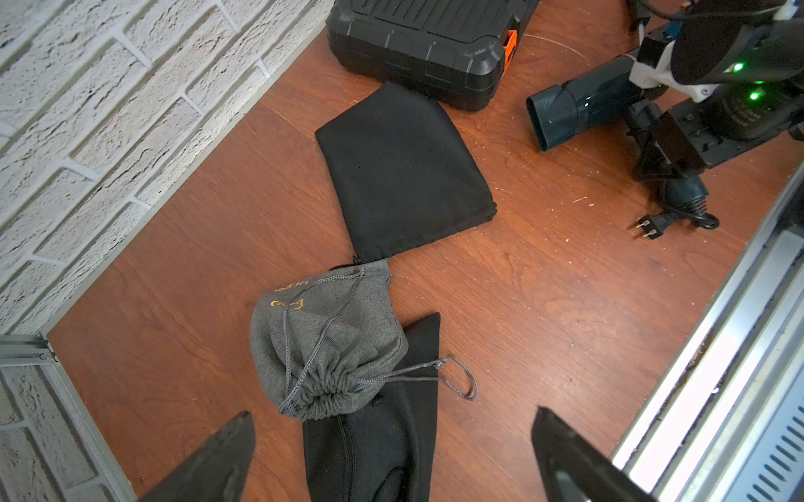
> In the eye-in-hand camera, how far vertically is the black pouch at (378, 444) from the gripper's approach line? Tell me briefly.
Offset is 7.5 inches down.
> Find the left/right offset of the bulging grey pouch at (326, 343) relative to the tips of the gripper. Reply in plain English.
For the bulging grey pouch at (326, 343): 2.3 inches to the left.
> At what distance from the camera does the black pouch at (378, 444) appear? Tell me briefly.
Approximately 11.0 inches.
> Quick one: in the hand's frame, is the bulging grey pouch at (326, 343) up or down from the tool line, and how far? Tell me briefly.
Move the gripper 3.0 inches down.
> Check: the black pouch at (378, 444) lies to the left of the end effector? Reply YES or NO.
YES
